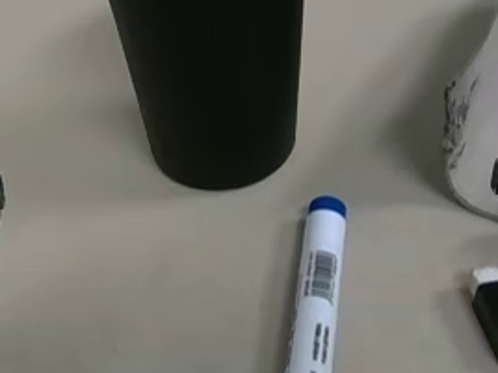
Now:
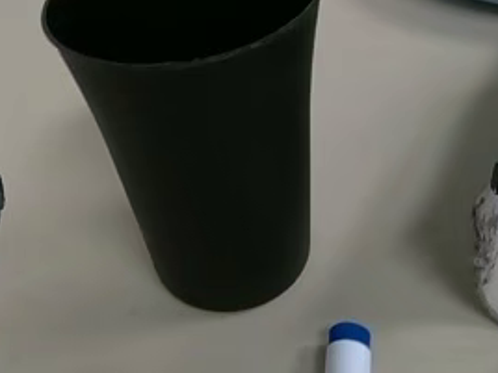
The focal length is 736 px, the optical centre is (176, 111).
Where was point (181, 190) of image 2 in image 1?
[184, 66]
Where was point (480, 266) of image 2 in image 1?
[448, 149]
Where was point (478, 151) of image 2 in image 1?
[452, 61]
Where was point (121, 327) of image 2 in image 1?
[120, 199]
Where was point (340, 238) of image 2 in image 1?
[323, 133]
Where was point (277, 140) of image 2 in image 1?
[273, 23]
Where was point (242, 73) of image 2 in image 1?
out of view
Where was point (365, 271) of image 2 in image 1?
[344, 161]
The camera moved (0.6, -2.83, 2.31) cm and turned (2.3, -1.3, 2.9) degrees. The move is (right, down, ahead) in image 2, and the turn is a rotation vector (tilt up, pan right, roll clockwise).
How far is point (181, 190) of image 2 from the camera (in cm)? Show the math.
Same point in image 1: (184, 66)
Lens distortion: small
With the camera's turn undone = (184, 66) rotated by (-2.3, 1.3, -2.9) degrees = (199, 95)
Shift in y = 95 - 190 = -95 px
Pixels from centre = 95 - 111 = -16 px
Depth = (focal length * move down - pixels from centre * move ahead) / shift = (736 * (-2.83) - (-16) * 2.31) / (-95) = (-2082.88 - (-36.96)) / (-95) = -2045.92 / (-95) = 21.5 cm
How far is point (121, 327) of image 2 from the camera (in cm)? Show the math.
Same point in image 1: (120, 199)
Lens distortion: small
With the camera's turn undone = (120, 199) rotated by (-2.3, 1.3, -2.9) degrees = (142, 231)
Shift in y = 231 - 327 = -96 px
Pixels from centre = 231 - 111 = 120 px
Depth = (focal length * move down - pixels from centre * move ahead) / shift = (736 * (-2.83) - 120 * 2.31) / (-96) = (-2082.88 - 277.2) / (-96) = -2360.08 / (-96) = 24.6 cm
